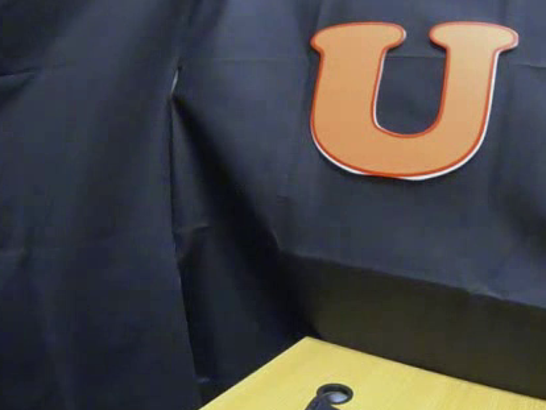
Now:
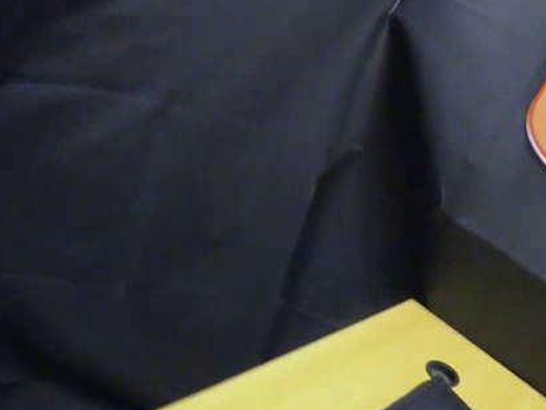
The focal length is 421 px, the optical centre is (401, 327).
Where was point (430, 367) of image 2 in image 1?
[321, 391]
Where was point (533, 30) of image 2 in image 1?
[290, 52]
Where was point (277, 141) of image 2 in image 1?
[130, 243]
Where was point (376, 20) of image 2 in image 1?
[165, 105]
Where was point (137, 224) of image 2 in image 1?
[56, 351]
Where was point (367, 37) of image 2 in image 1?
[165, 124]
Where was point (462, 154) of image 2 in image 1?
[271, 193]
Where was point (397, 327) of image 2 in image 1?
[291, 365]
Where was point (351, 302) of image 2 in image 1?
[262, 356]
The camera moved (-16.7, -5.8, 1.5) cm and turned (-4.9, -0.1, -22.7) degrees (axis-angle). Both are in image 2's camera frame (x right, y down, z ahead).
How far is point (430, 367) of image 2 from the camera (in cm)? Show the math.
Match in image 1: (321, 391)
Lens distortion: too large to triangulate
Depth by eye ~ 59.8 cm
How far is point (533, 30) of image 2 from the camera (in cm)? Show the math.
Match in image 1: (290, 52)
Lens distortion: too large to triangulate
Depth by eye ~ 44.7 cm
